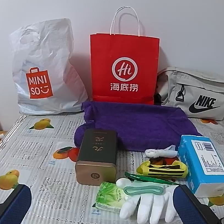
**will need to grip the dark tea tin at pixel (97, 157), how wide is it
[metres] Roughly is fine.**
Approximately 0.08 metres.

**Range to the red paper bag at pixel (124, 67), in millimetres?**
Approximately 529 millimetres.

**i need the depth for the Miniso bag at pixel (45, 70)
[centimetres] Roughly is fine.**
Approximately 46 centimetres.

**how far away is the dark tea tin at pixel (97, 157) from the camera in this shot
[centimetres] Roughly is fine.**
Approximately 34 centimetres.

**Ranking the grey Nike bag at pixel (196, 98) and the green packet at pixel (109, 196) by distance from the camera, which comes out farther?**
The grey Nike bag.

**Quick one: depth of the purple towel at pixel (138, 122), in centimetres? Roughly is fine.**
Approximately 55 centimetres.

